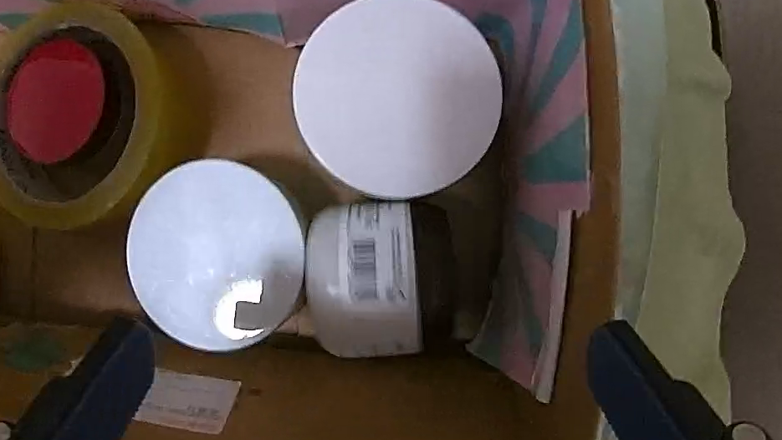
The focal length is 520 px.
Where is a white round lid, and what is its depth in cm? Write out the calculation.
Pixel: (396, 85)
Endpoints: (305, 141), (490, 49)
Size in the image = sqrt((490 - 305)^2 + (141 - 49)^2) = 207 px
Actual size: about 6.3 cm
Distance = focal length * actual size / size in the image = 520 * 6.3 / 207 = 15.8 cm
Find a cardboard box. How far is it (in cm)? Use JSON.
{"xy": [317, 428], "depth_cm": 13.4}
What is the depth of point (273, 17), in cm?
18.6
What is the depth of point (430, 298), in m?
0.16
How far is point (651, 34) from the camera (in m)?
0.21
